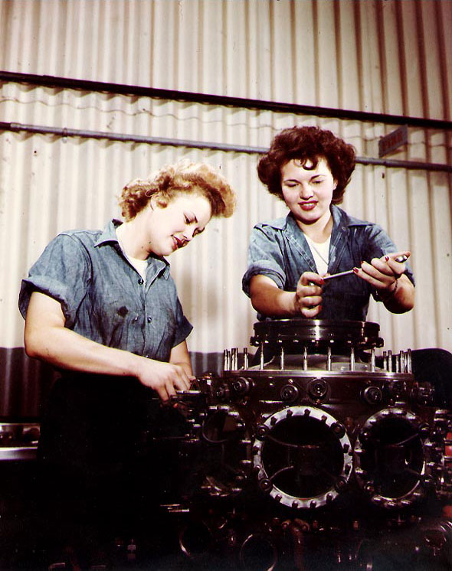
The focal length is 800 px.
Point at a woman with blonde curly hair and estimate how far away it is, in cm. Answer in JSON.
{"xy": [114, 339], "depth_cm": 207.2}
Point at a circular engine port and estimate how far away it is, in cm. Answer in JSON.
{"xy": [302, 457], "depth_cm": 163.8}
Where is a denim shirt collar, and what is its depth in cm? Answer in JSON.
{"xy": [114, 240], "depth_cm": 215.9}
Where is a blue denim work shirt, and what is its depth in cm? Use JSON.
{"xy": [297, 259], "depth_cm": 230.7}
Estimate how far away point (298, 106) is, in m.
2.69
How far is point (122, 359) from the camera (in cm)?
188.8
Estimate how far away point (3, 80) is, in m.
2.56
